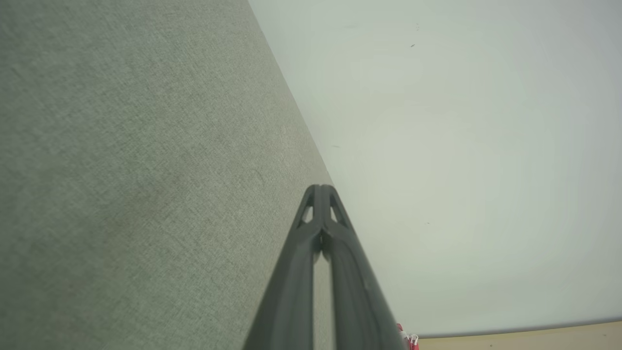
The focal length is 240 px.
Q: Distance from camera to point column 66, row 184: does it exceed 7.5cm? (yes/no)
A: Yes.
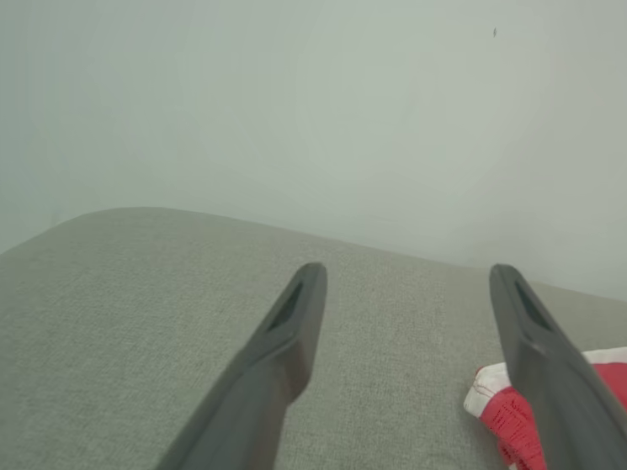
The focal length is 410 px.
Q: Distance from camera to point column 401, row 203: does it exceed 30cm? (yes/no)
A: Yes.
